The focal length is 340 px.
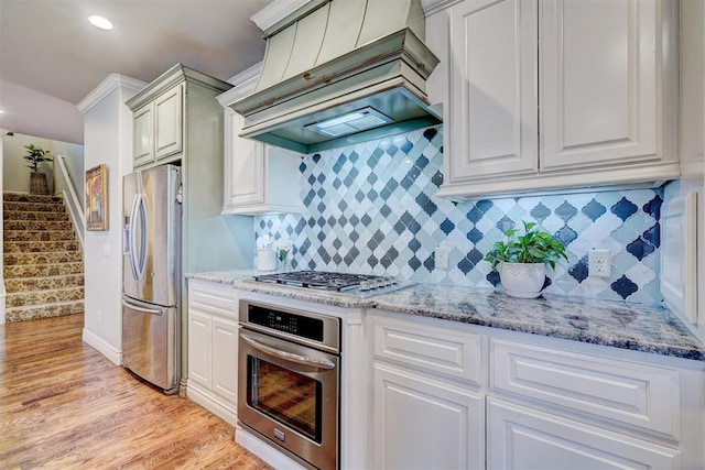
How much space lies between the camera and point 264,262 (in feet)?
8.83

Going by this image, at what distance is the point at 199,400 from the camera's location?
2.46m

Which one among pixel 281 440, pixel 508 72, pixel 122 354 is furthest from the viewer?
pixel 122 354

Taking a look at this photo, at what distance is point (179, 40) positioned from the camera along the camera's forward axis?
258 cm

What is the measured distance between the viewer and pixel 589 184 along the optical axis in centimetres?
129

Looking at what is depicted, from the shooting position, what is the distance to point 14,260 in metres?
5.36

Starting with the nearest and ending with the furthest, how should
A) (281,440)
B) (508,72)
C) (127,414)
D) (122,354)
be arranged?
(508,72) → (281,440) → (127,414) → (122,354)

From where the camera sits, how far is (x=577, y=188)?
55.7 inches

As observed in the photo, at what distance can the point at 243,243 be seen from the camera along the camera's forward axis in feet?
9.92

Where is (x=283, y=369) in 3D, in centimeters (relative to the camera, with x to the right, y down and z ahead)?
(-36, 70, 176)

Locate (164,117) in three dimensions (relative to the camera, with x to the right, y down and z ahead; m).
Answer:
(-1.54, -0.97, 2.78)

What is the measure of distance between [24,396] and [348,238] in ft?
8.96

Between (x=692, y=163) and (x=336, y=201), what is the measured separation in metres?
1.82

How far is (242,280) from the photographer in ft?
6.81

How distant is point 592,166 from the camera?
1274 mm

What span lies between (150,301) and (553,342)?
9.10 feet

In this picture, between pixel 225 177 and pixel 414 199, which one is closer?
pixel 414 199

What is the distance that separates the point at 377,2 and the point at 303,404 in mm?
2040

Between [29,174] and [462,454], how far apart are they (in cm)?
997

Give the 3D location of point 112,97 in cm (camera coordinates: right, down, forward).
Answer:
(-237, -136, 335)

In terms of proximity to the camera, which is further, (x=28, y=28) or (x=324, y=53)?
(x=28, y=28)

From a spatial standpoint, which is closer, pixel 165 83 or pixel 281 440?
pixel 281 440

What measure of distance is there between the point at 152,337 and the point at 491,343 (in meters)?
2.60
